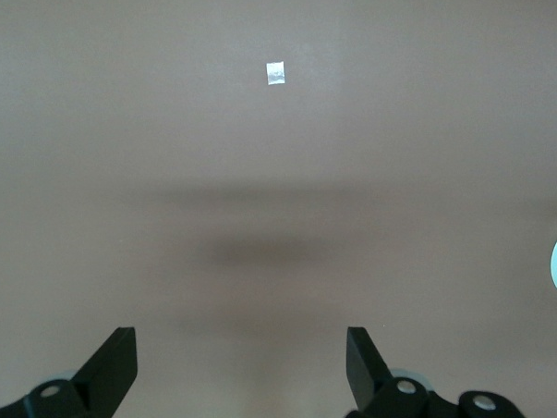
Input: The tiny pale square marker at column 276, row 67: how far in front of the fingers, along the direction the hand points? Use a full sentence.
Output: Ignoring sideways offset, the tiny pale square marker at column 276, row 67 is ahead of the fingertips along the tool axis by 36 cm.
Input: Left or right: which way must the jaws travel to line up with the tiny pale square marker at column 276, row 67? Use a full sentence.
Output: Measured against the claw, the tiny pale square marker at column 276, row 67 lies right.
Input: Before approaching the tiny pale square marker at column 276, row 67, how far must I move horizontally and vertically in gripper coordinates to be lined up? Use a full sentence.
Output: To center the tiny pale square marker at column 276, row 67 on the tool axis, the gripper moves 3 cm right and 22 cm up.
